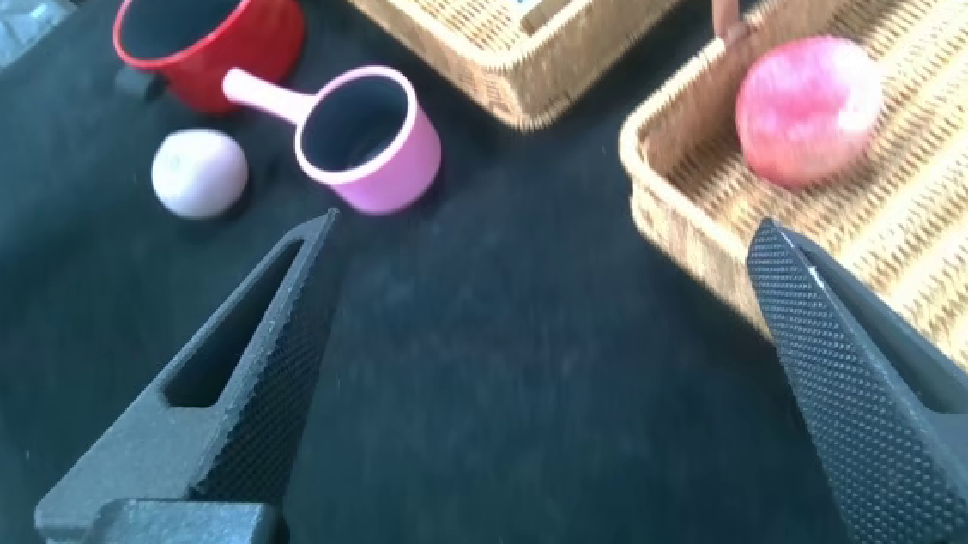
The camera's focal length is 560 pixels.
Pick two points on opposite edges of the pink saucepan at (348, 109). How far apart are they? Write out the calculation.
True size ~ 8.4 cm
Edges: (299, 160), (388, 69)
Size in the image = sqrt((388 - 299)**2 + (160 - 69)**2) = 127 px
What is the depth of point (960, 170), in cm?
28.9
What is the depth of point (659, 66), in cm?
37.8
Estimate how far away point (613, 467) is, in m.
0.286
